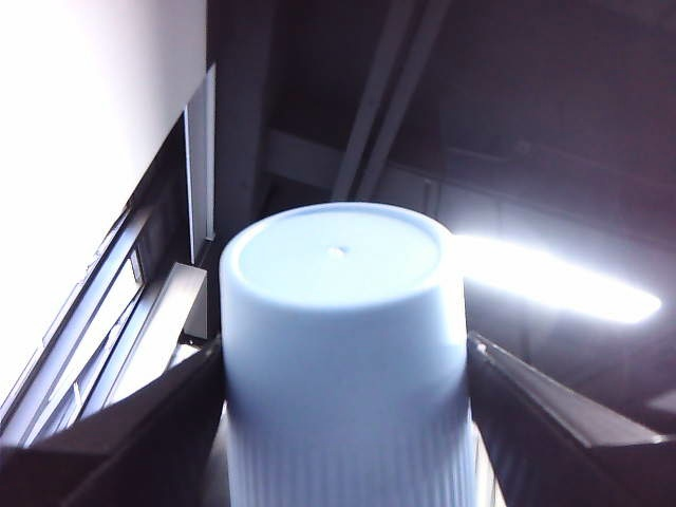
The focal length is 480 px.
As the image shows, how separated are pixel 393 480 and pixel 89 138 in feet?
4.642

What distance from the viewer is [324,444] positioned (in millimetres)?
99

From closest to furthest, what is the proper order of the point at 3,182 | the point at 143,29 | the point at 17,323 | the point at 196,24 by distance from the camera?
the point at 3,182 → the point at 17,323 → the point at 143,29 → the point at 196,24

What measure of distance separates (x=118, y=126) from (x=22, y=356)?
0.701 meters

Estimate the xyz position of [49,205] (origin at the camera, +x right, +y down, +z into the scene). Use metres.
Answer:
(-0.722, -0.119, 1.173)

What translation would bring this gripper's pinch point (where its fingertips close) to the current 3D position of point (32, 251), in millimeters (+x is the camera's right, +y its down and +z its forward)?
(-757, -33, 1031)

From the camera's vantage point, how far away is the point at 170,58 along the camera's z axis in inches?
68.17

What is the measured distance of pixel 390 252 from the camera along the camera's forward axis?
10.7 centimetres

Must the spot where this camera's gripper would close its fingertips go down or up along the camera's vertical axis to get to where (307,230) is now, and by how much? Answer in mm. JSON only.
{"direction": "up", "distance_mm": 33}

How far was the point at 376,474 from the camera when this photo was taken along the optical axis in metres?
0.101

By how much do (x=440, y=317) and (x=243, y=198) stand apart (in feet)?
9.896

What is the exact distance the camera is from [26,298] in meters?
1.199

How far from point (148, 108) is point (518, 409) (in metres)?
1.782

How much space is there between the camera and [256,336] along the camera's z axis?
0.100 meters

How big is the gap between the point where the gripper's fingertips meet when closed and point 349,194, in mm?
2827

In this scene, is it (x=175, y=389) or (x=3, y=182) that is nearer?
(x=175, y=389)

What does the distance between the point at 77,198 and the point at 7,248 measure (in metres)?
0.295

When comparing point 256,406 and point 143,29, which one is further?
point 143,29

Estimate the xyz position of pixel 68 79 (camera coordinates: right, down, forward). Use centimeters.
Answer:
(-63.6, -40.0, 110.3)

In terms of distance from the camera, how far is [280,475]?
0.104m

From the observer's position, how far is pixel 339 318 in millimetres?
93

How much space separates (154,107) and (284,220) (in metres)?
1.790

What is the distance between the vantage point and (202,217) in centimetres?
306.0

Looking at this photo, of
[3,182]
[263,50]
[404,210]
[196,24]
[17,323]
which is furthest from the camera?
[263,50]

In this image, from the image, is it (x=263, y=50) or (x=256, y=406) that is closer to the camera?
(x=256, y=406)

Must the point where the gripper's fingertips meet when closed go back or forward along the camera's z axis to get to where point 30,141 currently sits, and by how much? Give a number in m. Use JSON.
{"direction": "forward", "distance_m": 0.891}

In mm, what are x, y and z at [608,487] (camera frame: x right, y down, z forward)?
(42, 37, 76)
